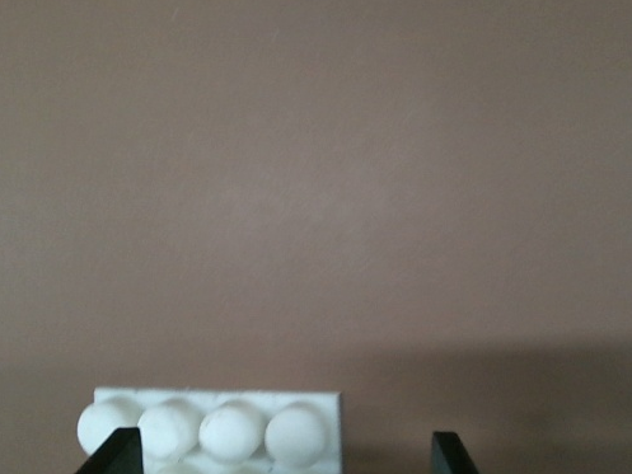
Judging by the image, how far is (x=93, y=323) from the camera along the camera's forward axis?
0.268 m

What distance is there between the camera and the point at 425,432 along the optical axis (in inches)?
8.72

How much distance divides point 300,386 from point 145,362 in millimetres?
86

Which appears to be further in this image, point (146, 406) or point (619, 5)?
point (146, 406)

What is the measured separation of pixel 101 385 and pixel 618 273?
0.262 metres

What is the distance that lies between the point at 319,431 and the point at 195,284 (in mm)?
98

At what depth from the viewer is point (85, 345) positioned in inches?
10.52

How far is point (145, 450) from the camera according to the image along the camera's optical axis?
0.230m

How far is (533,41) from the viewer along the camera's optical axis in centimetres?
22.7

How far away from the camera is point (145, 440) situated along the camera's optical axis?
23.1 centimetres

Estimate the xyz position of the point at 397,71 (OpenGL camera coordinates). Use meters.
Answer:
(0.039, 0.080, -0.241)

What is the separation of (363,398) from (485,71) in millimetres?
163

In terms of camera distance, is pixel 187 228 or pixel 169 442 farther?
pixel 187 228

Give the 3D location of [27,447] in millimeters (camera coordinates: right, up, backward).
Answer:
(-162, -118, -270)

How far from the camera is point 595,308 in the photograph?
210mm

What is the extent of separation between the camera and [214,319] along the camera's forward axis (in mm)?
252

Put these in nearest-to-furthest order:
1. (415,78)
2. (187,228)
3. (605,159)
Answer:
(605,159), (415,78), (187,228)

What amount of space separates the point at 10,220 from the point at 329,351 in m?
0.201

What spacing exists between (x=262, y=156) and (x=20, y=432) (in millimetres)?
206

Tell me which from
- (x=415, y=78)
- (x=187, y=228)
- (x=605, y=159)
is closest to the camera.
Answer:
(x=605, y=159)

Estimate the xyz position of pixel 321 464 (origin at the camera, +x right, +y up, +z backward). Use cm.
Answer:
(0.2, -10.7, -22.6)

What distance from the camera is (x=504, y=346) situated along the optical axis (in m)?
0.217

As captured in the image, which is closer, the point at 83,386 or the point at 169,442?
the point at 169,442
